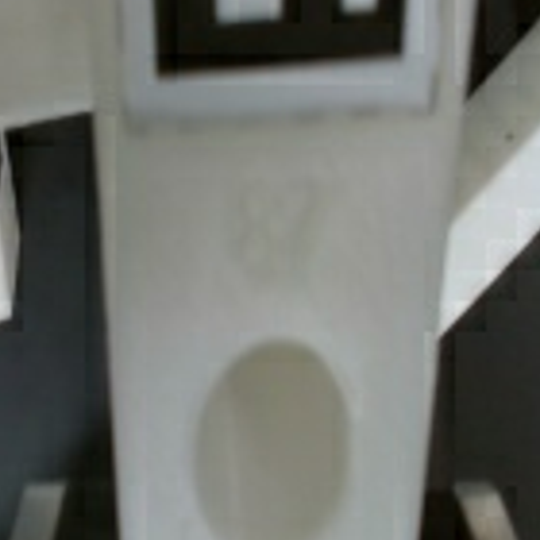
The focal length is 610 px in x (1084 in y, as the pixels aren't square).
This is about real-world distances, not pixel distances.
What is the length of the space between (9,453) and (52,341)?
0.104 ft

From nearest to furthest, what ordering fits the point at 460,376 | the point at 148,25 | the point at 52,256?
the point at 148,25
the point at 52,256
the point at 460,376

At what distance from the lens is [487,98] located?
0.742 feet

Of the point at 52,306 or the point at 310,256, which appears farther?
the point at 52,306

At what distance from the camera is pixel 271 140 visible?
0.051 metres

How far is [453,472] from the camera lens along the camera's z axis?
27.8 centimetres

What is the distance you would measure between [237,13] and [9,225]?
14.0 cm

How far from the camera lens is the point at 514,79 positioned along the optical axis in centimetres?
22.4

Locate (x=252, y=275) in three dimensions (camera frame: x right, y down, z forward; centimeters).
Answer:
(-0.2, 0.0, 5.4)

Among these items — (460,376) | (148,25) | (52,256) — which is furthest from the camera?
(460,376)

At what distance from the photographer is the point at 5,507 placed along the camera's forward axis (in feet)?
0.757

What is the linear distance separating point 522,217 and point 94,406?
0.159 m

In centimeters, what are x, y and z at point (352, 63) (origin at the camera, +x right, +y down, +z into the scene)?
(0.7, -0.9, 4.9)

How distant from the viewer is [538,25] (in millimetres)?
227

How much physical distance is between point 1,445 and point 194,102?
20.3 cm

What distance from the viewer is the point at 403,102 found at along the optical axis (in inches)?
2.01

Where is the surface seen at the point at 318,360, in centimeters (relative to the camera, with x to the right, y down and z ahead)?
(0.4, 0.5, 5.8)

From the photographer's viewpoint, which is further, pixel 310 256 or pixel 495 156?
pixel 495 156

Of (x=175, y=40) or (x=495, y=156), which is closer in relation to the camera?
(x=175, y=40)

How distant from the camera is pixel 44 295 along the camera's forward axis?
21.1 cm

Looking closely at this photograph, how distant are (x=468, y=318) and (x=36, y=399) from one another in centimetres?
17.0

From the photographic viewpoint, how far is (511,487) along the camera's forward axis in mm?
289

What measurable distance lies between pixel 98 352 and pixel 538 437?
0.630 feet
